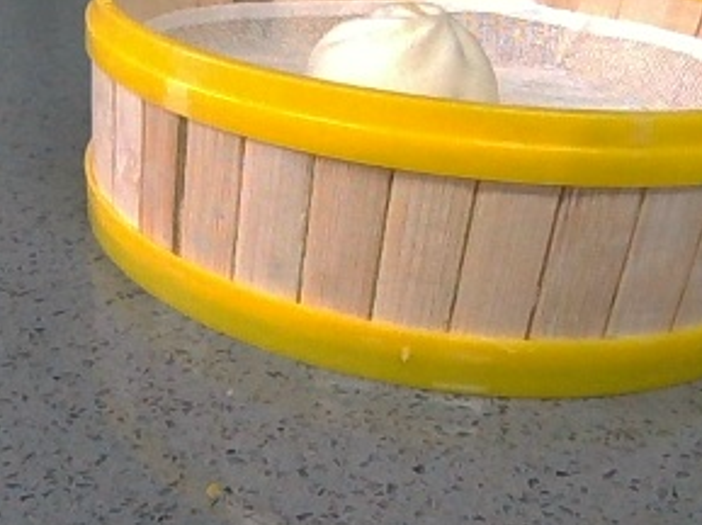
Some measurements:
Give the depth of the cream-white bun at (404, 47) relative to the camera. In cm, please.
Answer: 28.6 centimetres
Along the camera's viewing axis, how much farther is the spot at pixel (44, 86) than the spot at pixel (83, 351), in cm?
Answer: 18.6 centimetres
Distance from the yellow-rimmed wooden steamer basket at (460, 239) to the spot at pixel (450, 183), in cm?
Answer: 1.3 centimetres
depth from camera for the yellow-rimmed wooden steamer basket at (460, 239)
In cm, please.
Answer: 21.8 centimetres
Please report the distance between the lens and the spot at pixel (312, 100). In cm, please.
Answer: 21.3 centimetres
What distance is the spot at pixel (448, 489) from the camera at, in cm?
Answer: 20.2 centimetres
